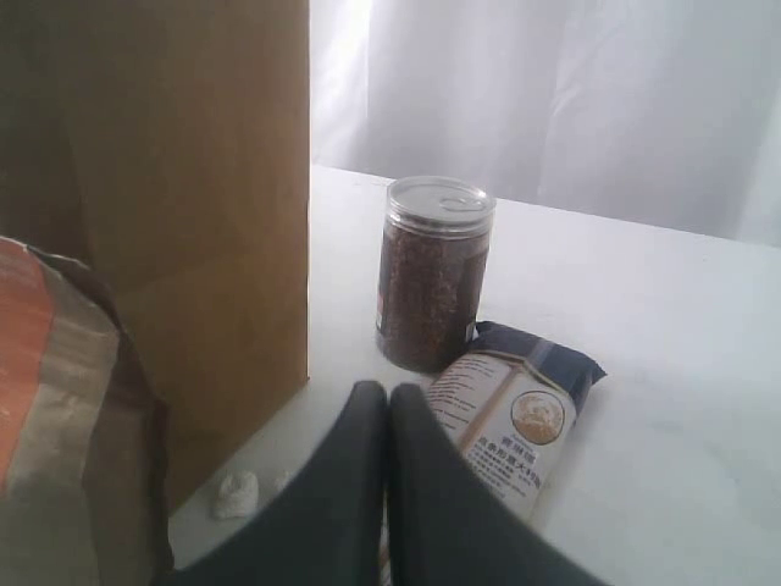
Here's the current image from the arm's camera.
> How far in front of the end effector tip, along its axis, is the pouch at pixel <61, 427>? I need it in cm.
Estimated 6.6 centimeters.
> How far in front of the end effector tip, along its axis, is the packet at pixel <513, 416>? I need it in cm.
Estimated 19.6 centimeters.
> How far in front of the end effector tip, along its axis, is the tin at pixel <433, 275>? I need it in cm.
Estimated 26.6 centimeters.
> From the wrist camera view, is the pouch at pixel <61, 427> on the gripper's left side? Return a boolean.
True
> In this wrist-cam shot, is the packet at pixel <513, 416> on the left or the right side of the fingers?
Easy: right.
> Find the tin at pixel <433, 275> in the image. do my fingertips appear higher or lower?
In the image, the fingertips appear lower than the tin at pixel <433, 275>.
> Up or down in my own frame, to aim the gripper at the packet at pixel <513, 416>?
You'd move down.
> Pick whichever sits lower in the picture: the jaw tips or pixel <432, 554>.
In the picture, pixel <432, 554> appears lower than the jaw tips.
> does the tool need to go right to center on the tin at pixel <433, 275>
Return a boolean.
True
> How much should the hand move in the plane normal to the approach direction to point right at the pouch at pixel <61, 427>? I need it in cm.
It's 10.5 centimeters left and 4.6 centimeters down.
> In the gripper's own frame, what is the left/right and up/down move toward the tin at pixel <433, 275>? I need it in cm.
It's 3.3 centimeters right and 7.1 centimeters down in the gripper's frame.
